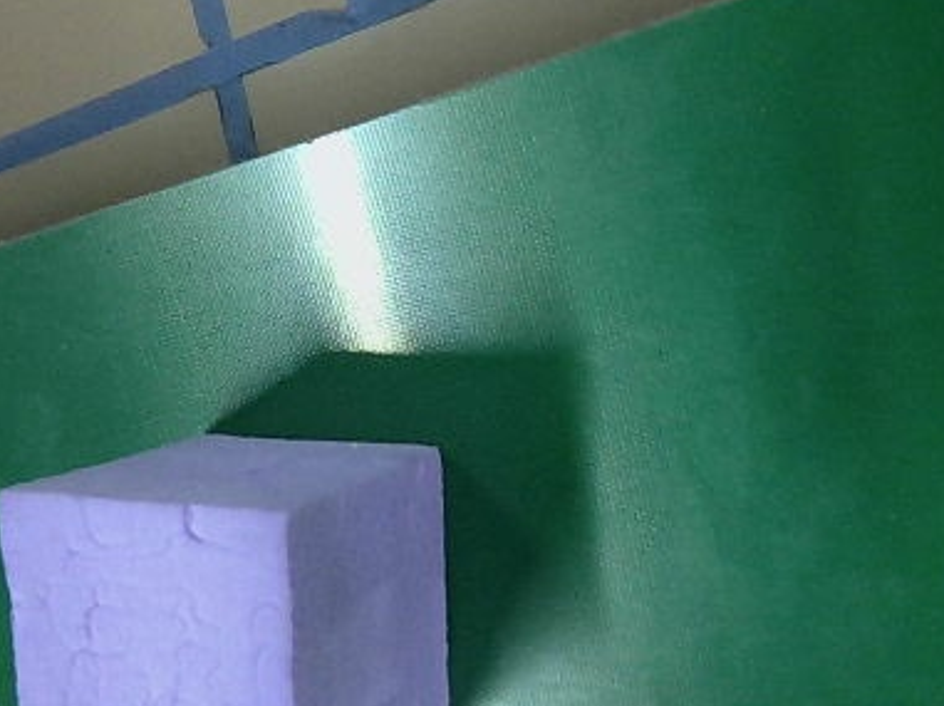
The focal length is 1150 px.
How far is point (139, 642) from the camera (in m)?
0.192
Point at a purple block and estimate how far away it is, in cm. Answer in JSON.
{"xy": [226, 600], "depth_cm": 18.2}
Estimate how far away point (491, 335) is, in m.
0.215
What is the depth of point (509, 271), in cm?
21.1
